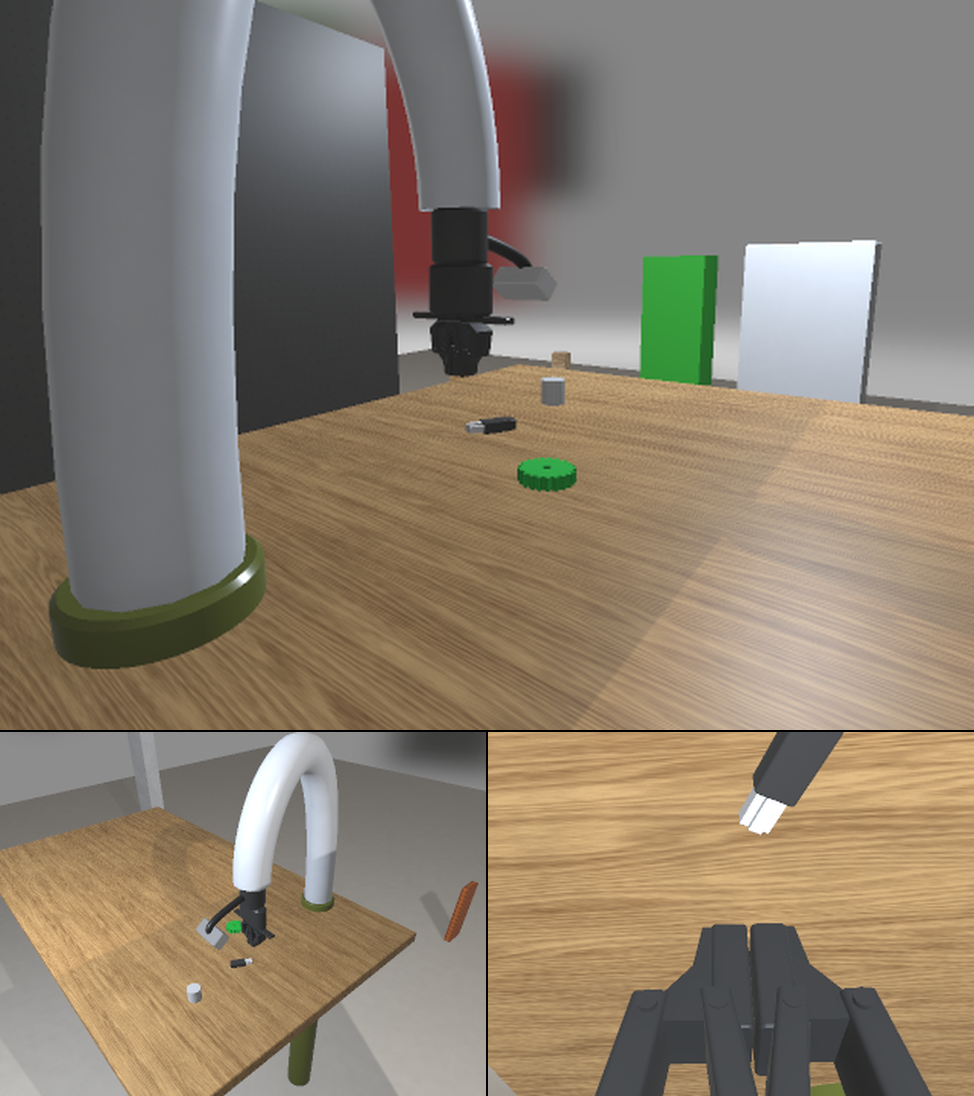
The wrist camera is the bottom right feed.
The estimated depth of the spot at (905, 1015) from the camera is 273 millimetres.
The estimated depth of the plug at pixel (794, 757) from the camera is 127 millimetres.
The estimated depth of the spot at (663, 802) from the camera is 152 millimetres.
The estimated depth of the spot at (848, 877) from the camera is 184 millimetres.
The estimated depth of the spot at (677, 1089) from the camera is 352 millimetres.
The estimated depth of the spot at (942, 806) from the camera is 157 millimetres.
